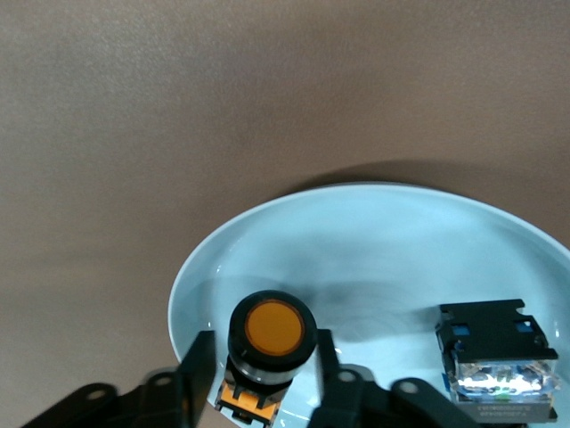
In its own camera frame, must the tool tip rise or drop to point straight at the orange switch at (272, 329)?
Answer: up
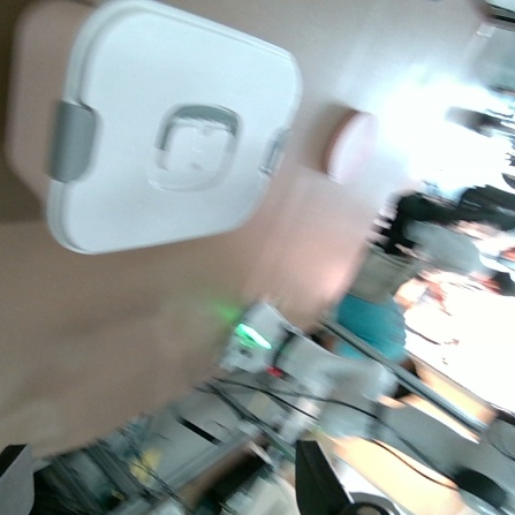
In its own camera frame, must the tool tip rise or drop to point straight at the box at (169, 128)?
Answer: up
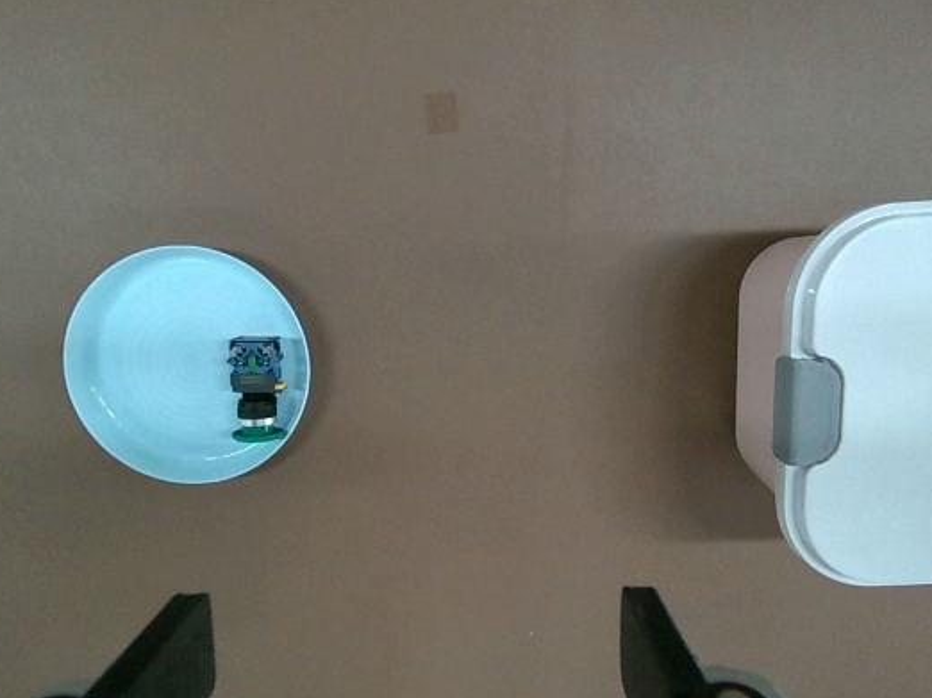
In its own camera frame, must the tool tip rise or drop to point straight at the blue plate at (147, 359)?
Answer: up
